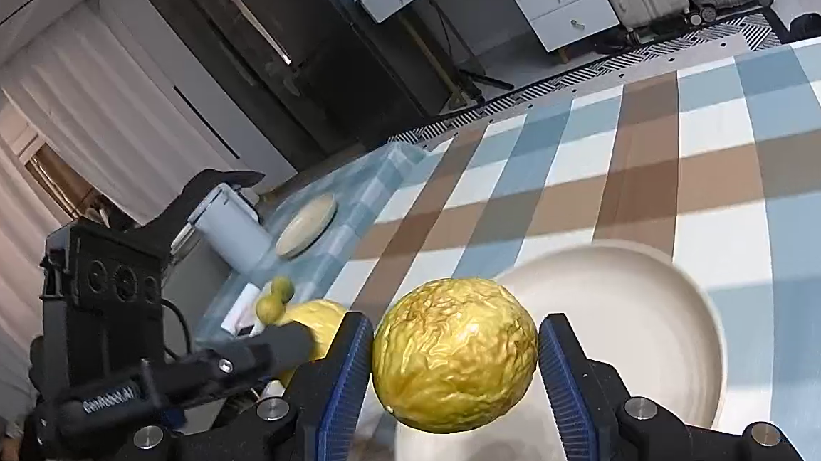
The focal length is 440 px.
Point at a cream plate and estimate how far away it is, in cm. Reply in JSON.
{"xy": [310, 223], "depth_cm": 86.7}
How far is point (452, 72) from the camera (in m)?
1.98
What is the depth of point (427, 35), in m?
1.89
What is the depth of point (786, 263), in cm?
16.9
